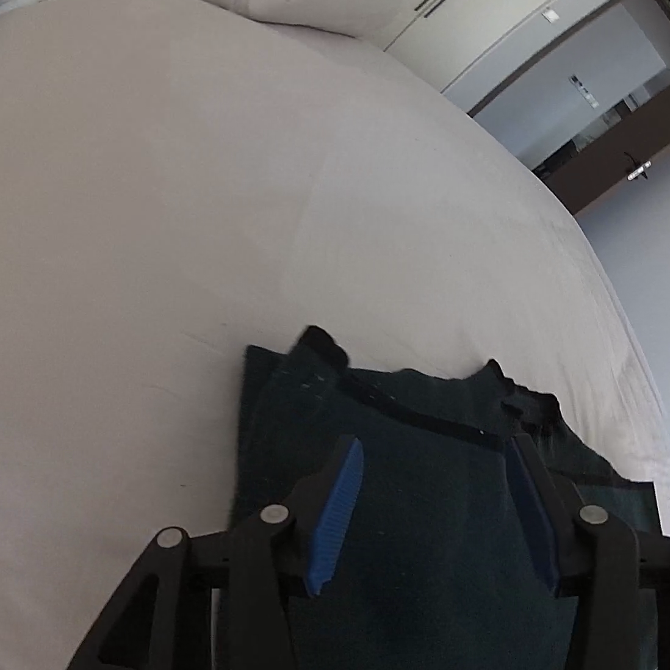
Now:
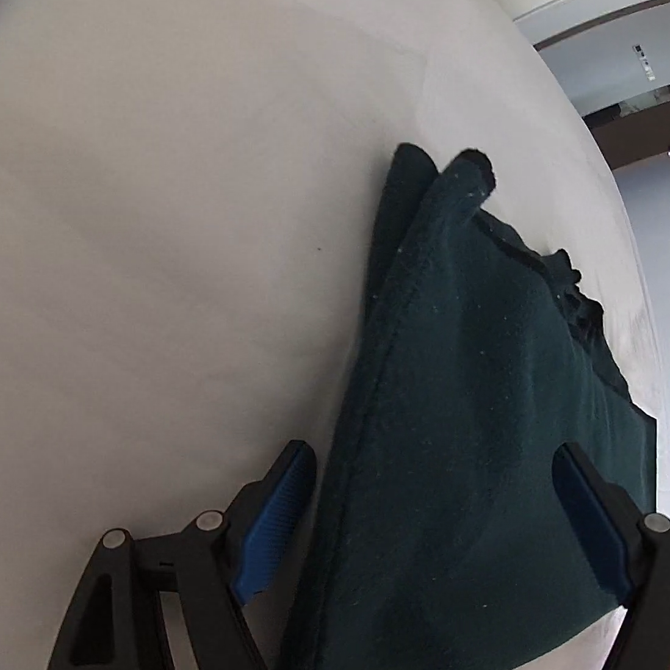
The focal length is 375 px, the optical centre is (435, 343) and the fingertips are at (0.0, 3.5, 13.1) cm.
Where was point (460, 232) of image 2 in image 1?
[307, 427]
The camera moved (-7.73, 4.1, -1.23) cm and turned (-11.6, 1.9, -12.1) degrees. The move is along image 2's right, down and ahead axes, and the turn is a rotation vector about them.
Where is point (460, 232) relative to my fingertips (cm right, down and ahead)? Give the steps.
Match in image 1: (307, 427)
Lens distortion: small
Without the rotation = (307, 427) rotated by (11.6, -1.9, 12.1) degrees = (289, 321)
Shift in x = 289 - 460 = -171 px
Pixels from centre = 289 - 435 = -146 px
Depth = (focal length · move right - pixels from centre · move ahead) / shift = (375 · (-7.73) - (-146) · (-1.23)) / (-171) = (-2898.75 - 179.58) / (-171) = -3078.33 / (-171) = 18.0 cm
Right of the camera ≈ 1.3 cm
Down from the camera ≈ -5.5 cm
From the fingertips = (right, down, depth) - fingertips = (1.3, -5.5, 18.0) - (0.0, 3.5, 13.1) = (1.3, -9.0, 4.9) cm
Between the fingers? no
